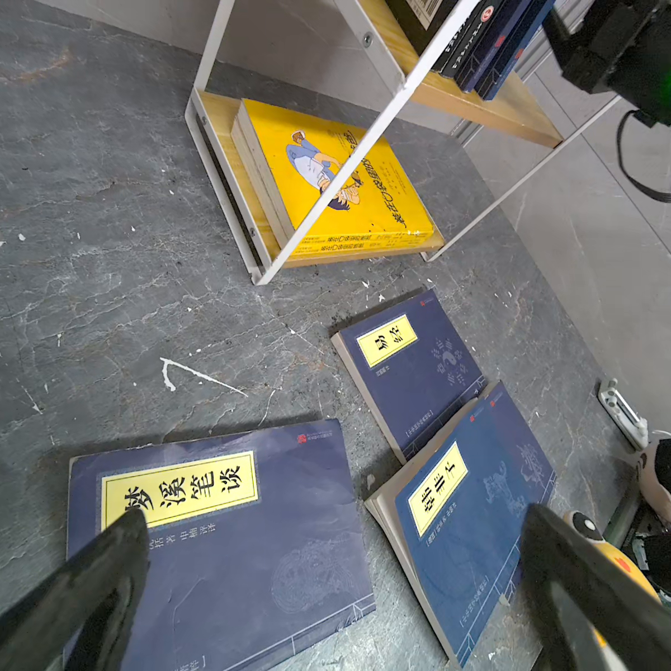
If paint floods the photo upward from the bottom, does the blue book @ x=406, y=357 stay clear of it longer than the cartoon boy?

no

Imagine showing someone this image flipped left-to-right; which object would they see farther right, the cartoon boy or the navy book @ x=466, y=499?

the cartoon boy

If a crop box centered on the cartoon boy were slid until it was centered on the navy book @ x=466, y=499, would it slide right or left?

right

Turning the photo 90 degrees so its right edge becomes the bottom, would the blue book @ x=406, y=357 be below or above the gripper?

below

